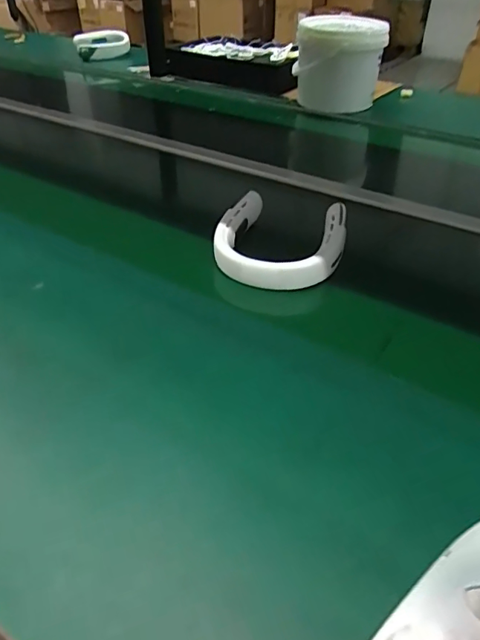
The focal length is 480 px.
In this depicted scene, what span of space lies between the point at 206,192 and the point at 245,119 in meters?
0.39

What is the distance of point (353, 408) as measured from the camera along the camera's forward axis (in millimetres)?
508

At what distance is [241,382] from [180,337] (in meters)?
0.10

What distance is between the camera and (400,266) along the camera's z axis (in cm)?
162.2

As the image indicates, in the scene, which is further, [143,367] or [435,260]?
[435,260]

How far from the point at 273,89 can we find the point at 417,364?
1.28 metres

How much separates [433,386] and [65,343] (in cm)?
42.2

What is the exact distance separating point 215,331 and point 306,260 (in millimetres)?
161

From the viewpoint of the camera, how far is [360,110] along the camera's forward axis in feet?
4.47

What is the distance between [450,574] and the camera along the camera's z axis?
229mm

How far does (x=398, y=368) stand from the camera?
1.800 feet

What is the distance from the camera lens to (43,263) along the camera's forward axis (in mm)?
689

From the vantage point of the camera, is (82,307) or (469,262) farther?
(469,262)

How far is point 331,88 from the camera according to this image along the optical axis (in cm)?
131.0

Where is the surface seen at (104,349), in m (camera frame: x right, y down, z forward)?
(-0.160, 0.035, 0.569)

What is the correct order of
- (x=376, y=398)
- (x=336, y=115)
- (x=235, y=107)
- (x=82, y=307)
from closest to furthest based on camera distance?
(x=376, y=398)
(x=82, y=307)
(x=336, y=115)
(x=235, y=107)

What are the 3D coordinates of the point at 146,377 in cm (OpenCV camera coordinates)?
(-10.5, 6.5, 54.4)

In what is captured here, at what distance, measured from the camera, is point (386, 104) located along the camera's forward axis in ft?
4.73

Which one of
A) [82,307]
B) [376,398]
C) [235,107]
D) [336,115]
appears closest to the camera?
[376,398]

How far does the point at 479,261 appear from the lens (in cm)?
153.7

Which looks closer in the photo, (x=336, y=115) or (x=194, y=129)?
(x=336, y=115)

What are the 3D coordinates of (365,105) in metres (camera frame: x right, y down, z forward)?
(0.354, -0.606, 1.365)

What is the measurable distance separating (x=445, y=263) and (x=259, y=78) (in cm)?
84.7
